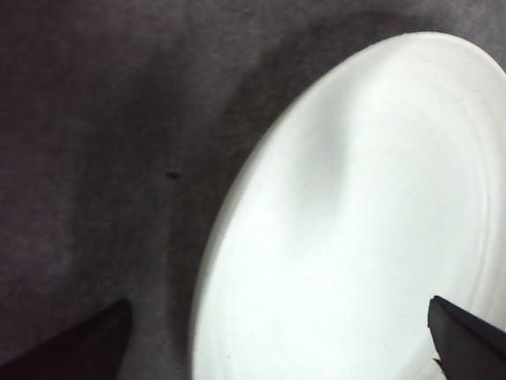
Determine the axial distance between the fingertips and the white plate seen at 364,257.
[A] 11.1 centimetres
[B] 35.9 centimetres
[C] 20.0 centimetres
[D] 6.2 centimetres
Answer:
D
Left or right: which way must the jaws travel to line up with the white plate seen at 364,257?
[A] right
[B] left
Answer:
A
